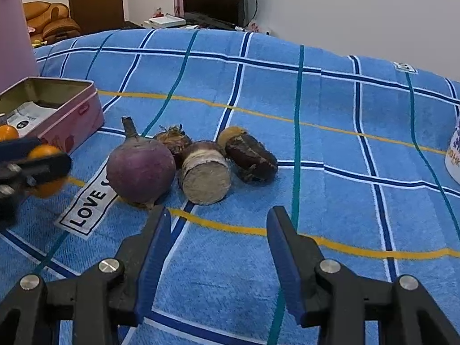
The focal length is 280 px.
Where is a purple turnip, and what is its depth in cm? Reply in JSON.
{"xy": [140, 168], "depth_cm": 18.2}
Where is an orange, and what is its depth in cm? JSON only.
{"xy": [3, 133], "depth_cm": 22.4}
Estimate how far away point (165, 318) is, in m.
0.13
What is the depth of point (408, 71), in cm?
29.6
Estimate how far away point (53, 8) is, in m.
2.93
